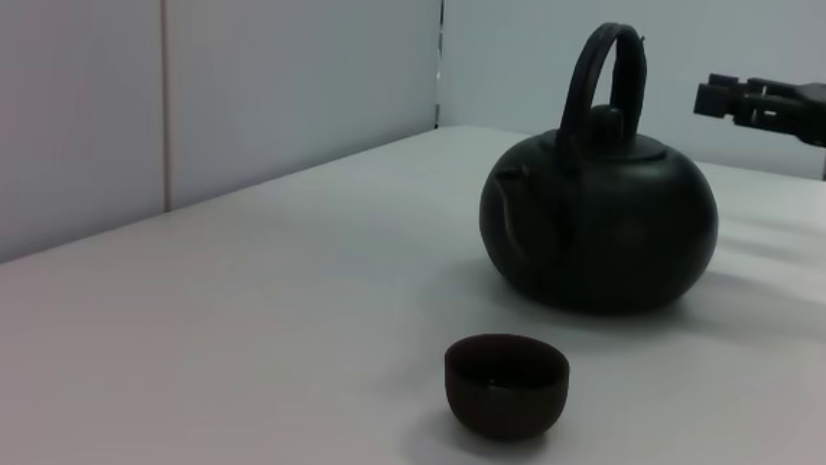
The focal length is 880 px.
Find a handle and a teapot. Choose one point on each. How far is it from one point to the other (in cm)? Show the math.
Handle: pixel (582, 80), depth: about 46.1 cm
Teapot: pixel (601, 215), depth: about 45.2 cm
Offset in the image plane: about 7.1 cm
Depth offset = 46.1 - 45.2 = 0.9 cm
Distance = sqrt(offset in the image plane^2 + depth offset^2) = sqrt(7.1^2 + 0.9^2) = 7.2 cm
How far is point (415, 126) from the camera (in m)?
0.958
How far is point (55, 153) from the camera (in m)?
0.542
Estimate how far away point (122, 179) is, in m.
0.592
